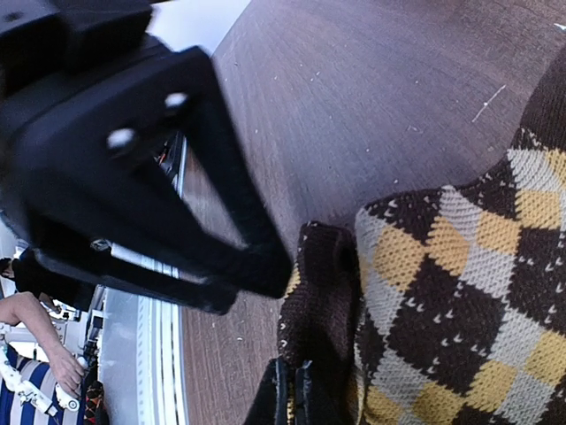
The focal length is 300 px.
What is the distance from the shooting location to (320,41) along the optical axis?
184mm

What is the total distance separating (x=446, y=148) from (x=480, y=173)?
0.66 inches

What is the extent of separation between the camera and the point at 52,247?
0.08 meters

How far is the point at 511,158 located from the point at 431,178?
3.0 centimetres

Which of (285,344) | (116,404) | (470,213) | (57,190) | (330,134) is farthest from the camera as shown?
(116,404)

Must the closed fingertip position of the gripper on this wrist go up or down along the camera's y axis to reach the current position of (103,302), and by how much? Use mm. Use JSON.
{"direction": "down", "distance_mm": 183}

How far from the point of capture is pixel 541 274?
5.1cm

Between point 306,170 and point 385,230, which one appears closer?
point 385,230

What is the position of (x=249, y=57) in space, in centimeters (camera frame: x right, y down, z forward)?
(-4.1, -16.6, 29.4)

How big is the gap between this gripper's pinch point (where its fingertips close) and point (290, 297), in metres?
0.03

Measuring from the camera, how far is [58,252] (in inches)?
3.09

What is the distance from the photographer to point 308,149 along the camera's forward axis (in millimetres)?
155

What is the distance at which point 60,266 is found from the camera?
81mm

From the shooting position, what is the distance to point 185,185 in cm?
31.7

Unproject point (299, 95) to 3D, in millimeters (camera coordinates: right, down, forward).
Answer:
(8, -74, 182)

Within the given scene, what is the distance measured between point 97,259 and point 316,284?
7.4 cm

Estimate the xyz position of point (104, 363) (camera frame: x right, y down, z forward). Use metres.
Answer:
(-0.367, 0.307, 0.472)

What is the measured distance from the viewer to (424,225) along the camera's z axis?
2.58 inches

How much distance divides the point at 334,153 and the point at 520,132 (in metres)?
0.09

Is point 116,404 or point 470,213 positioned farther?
point 116,404

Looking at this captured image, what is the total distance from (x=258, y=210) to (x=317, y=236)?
24 mm

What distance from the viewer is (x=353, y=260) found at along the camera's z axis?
101 millimetres

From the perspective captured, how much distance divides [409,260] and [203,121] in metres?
0.07

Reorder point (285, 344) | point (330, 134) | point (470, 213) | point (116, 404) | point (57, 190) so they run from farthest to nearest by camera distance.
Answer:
point (116, 404) → point (330, 134) → point (285, 344) → point (470, 213) → point (57, 190)

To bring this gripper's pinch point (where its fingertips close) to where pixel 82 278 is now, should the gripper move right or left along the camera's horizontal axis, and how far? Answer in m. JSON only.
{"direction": "left", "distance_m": 0.074}

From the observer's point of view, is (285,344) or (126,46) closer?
(126,46)

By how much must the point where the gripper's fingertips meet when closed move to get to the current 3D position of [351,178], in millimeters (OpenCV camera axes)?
(25, -68, 31)
